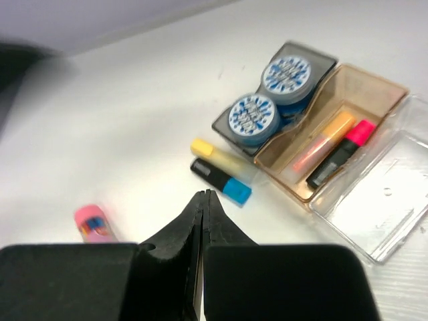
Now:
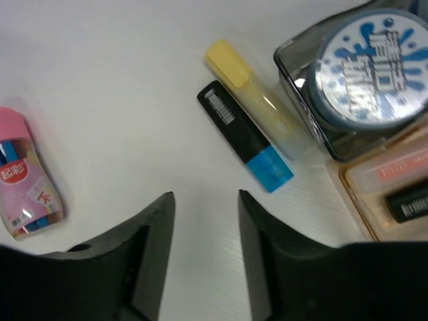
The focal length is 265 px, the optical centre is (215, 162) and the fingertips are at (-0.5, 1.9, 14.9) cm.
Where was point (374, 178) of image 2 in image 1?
[292, 171]
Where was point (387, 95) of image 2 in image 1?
[258, 121]
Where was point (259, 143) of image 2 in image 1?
[225, 178]
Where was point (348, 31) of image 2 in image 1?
[235, 107]
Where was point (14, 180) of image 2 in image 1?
[104, 234]
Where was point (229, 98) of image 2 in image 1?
[206, 163]
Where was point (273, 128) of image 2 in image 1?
[231, 167]
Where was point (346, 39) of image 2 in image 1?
[235, 110]
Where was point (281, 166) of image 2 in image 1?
[241, 185]
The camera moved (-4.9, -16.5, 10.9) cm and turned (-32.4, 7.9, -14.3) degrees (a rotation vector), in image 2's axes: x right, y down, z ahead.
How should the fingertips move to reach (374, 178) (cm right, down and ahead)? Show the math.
Same point in image 1: (292, 171)
Lens distortion: small
Without the rotation = (292, 171) rotated by (32.4, -7.9, 14.3) degrees = (276, 28)
Parallax in y = 28 − 178 = -150 px
Pixels from centre = 28 − 162 = -134 px
Depth = (focal length × move down − pixels from centre × move ahead) ÷ parallax = (265 × (-16.5) − (-134) × 10.9) ÷ (-150) = (-4372.5 − (-1460.6)) ÷ (-150) = -2911.9 ÷ (-150) = 19.4 cm
Right of the camera ≈ 11.8 cm
Down from the camera ≈ 1.2 cm
Offset = (right, down, depth) − fingertips = (11.8, 1.2, 19.4) − (-0.5, 1.9, 14.9) = (12.3, -0.7, 4.5) cm
Is that point where the fingertips would close? no
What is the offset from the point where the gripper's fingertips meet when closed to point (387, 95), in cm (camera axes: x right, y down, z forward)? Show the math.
Same point in image 1: (258, 121)
Lens distortion: small
Without the rotation = (258, 121) rotated by (32.4, -7.9, 14.3) degrees = (261, -53)
Parallax in y = -53 − 95 = -148 px
Pixels from centre = -53 − 162 = -215 px
Depth = (focal length × move down − pixels from centre × move ahead) ÷ parallax = (265 × (-16.5) − (-215) × 10.9) ÷ (-148) = (-4372.5 − (-2343.5)) ÷ (-148) = -2029 ÷ (-148) = 13.7 cm
Right of the camera = (x − centre x) × depth ÷ focal length = (387 − 215) × 13.7 ÷ 265 = 8.9 cm
Down from the camera = (y − centre y) × depth ÷ focal length = (95 − 162) × 13.7 ÷ 265 = -3.5 cm
Offset = (right, down, depth) − fingertips = (8.9, -3.5, 13.7) − (-0.5, 1.9, 14.9) = (9.4, -5.4, -1.2) cm
Is that point where the fingertips would close? no
